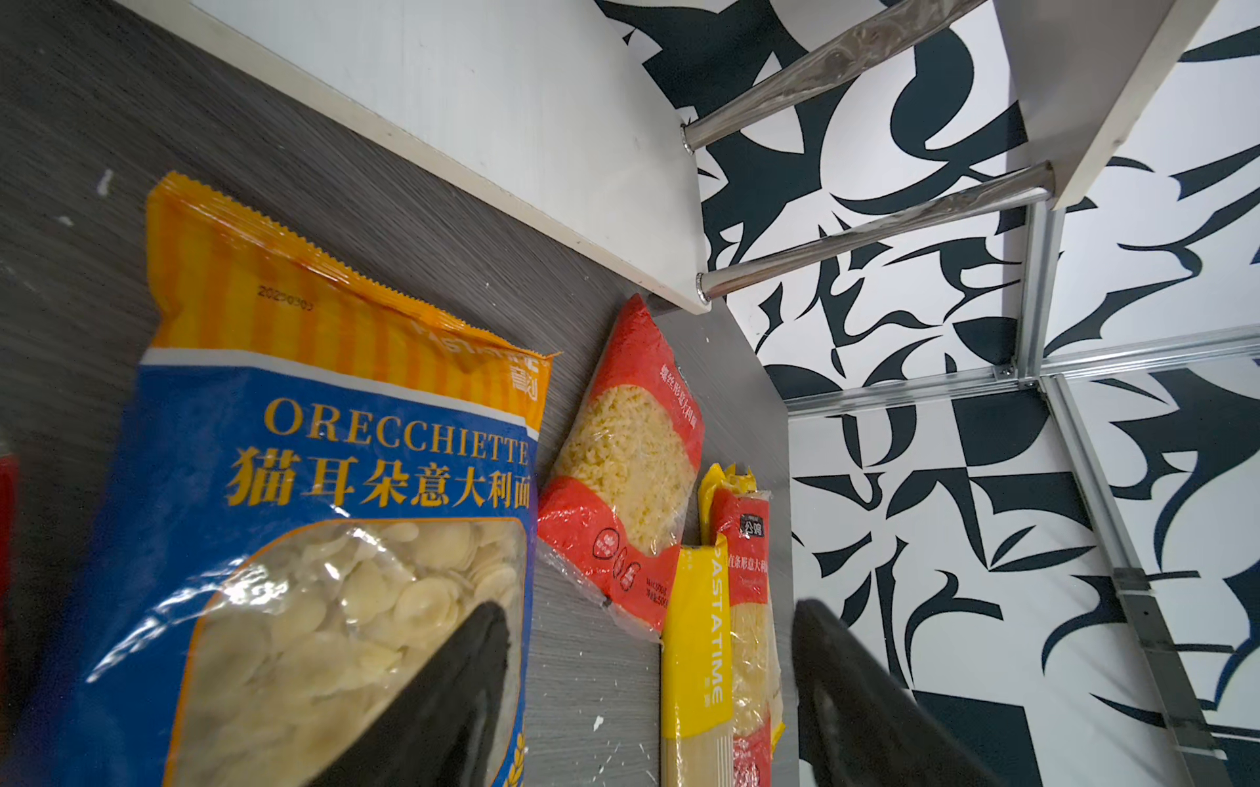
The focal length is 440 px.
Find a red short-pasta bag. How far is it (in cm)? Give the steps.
Pixel: (627, 463)
Opposite edges: (594, 594), (655, 324)
Size in the image = √((655 − 594)² + (594 − 324)²) = 277 px
Actual size ≈ 21.0 cm
Depth = focal length × actual size / size in the image = 440 × 21.0 / 277 = 33.4 cm
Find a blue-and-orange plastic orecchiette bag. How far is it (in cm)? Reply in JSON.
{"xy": [317, 517], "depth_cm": 14.4}
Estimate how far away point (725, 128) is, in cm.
45.1
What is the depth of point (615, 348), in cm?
36.5
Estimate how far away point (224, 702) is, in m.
0.119
